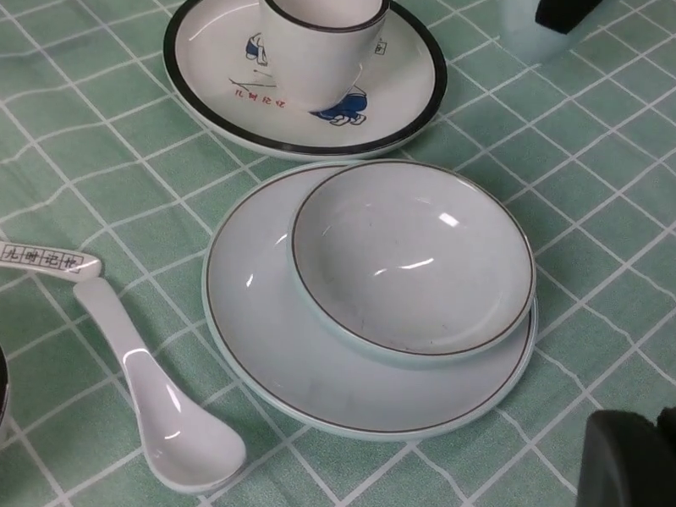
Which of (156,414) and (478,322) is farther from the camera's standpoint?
(478,322)

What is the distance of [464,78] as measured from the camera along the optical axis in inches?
22.35

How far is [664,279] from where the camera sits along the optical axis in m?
0.472

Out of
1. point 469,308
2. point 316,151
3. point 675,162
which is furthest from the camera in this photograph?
point 675,162

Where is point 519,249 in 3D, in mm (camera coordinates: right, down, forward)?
(98, -2, 409)

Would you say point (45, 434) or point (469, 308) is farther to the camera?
point (469, 308)

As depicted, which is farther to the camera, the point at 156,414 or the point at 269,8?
the point at 269,8

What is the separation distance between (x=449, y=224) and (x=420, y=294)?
48 millimetres

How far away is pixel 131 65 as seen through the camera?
523 mm

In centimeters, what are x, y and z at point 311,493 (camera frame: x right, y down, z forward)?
(-1.2, 11.4, 35.9)

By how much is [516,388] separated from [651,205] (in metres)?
0.187

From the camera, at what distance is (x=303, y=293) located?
1.196 feet

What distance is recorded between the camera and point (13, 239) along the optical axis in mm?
423

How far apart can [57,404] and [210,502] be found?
0.089m

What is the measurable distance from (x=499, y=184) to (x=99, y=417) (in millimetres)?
288

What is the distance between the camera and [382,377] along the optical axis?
393 millimetres

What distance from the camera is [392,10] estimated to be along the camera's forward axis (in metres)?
0.569

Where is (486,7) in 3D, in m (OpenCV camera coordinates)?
(0.120, -0.200, 0.627)

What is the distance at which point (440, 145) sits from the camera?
520mm

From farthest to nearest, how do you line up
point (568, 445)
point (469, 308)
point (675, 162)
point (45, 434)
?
point (675, 162), point (469, 308), point (568, 445), point (45, 434)

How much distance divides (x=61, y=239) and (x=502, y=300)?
244 mm

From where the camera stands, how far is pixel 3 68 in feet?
1.642

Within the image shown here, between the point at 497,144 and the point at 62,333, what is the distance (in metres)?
0.308
